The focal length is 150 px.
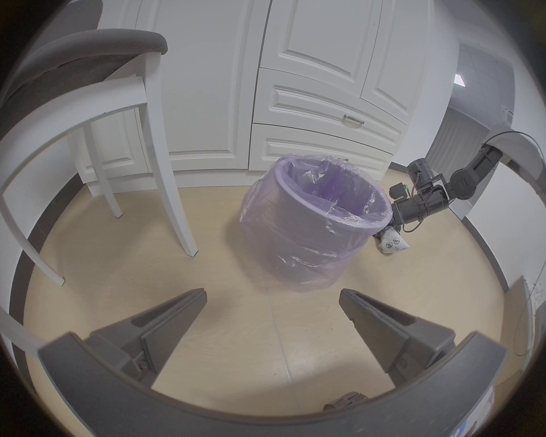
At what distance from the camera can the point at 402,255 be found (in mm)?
464

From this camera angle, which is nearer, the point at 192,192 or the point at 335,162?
the point at 335,162

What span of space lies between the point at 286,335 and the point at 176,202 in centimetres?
34.8

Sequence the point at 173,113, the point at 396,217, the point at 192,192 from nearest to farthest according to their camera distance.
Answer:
the point at 396,217 → the point at 173,113 → the point at 192,192

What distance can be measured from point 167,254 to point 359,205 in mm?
493

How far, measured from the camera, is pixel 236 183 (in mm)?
614

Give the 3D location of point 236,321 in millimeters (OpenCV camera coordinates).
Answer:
(-77, 216, 269)

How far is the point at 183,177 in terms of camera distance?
52.7 centimetres

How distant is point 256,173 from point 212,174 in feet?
0.597

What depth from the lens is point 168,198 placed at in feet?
0.746

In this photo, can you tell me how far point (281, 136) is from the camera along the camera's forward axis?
49.8 cm

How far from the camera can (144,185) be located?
0.494 meters

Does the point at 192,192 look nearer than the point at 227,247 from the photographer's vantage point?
No

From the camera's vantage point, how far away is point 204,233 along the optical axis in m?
0.418

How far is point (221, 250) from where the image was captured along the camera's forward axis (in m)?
0.388

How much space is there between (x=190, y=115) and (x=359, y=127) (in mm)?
649

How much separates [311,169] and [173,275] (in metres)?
0.419

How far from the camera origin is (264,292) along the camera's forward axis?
1.066ft

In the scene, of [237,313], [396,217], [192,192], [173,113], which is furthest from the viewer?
[192,192]

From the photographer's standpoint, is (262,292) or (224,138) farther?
(224,138)

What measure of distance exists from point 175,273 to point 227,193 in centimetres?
35.9

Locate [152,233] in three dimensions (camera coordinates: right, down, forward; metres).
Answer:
(-0.373, 0.046, 0.379)

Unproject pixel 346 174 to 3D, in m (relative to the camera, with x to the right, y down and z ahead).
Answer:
(0.173, -0.103, 0.315)
